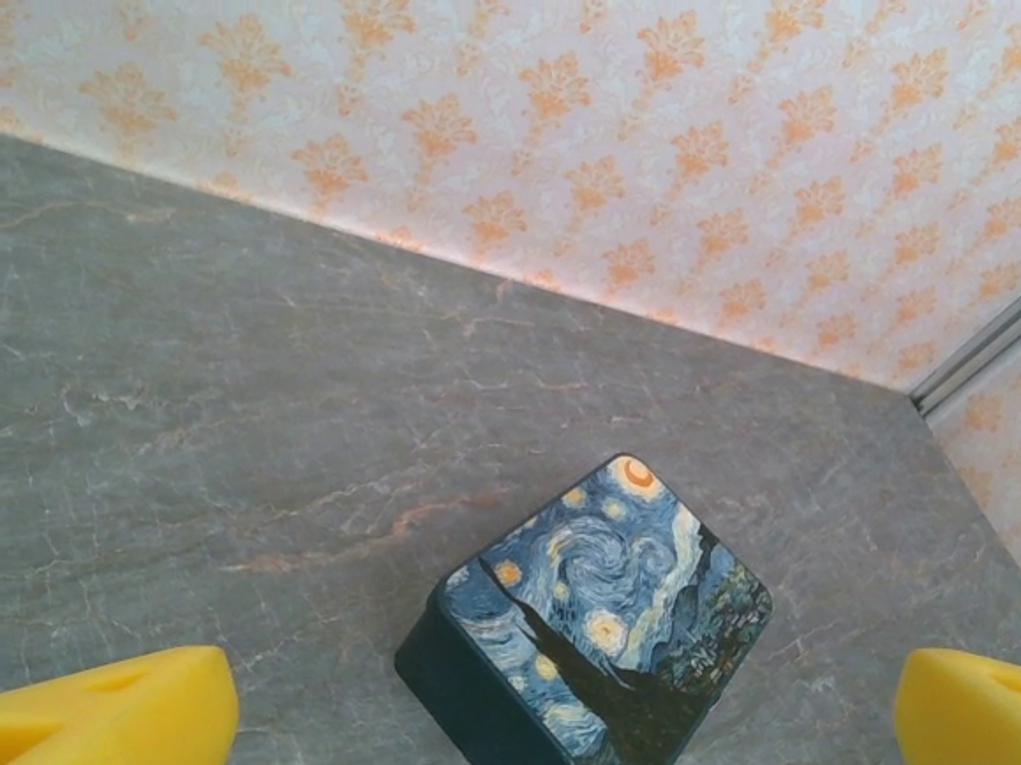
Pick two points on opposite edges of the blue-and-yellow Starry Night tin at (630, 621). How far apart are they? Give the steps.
Real size ≈ 18.3 cm
Endpoints: (465, 756), (724, 545)
Size in the image = √((724 - 465)² + (756 - 545)²) = 334 px
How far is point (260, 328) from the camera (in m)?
0.459
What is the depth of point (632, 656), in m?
0.331
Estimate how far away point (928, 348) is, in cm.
85.6
